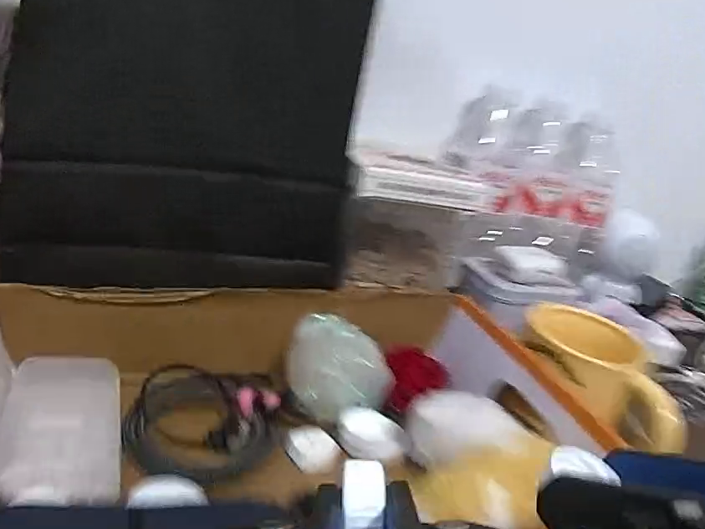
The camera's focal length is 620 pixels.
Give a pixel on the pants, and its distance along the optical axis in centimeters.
No pants in this image

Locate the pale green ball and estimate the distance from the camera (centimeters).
(337, 368), 36.9 centimetres

